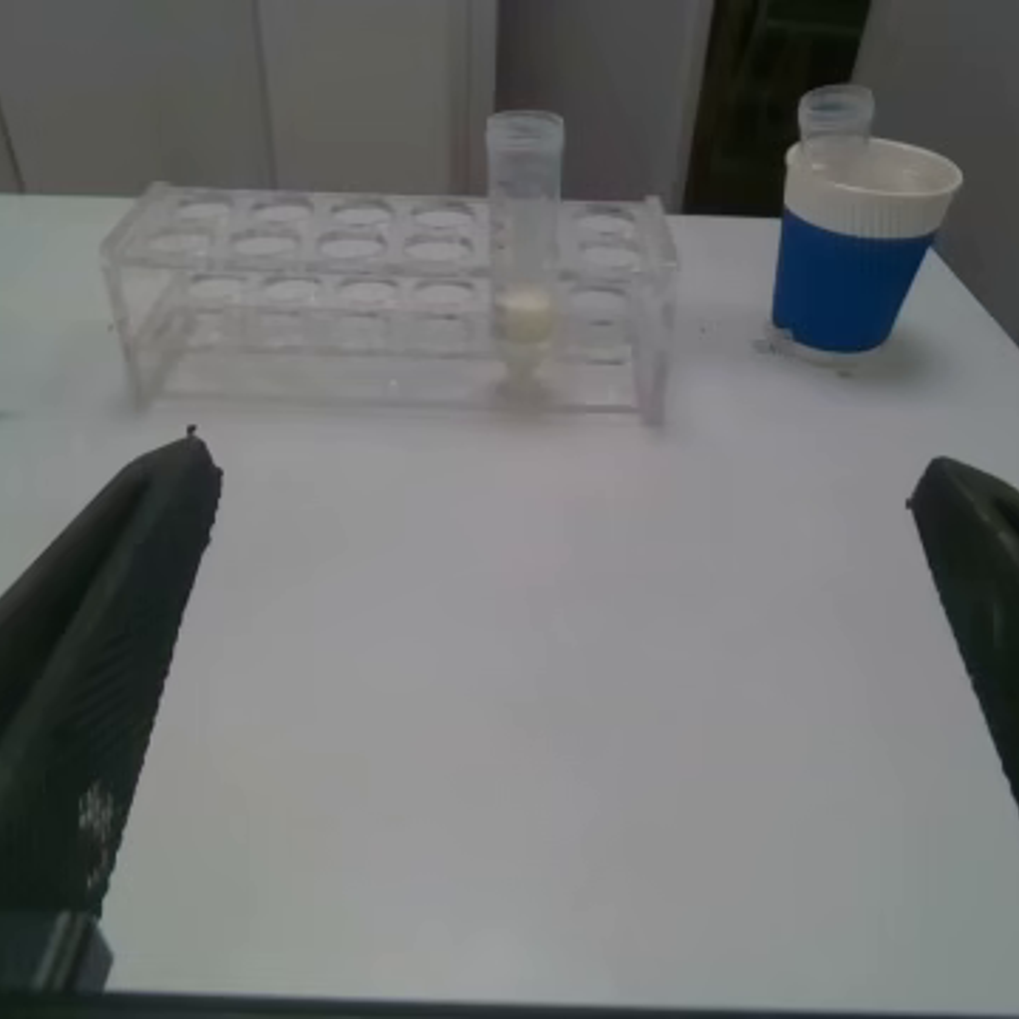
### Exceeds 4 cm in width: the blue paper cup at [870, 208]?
yes

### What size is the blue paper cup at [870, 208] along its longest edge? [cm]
9.9 cm

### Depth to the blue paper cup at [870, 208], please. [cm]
39.7 cm

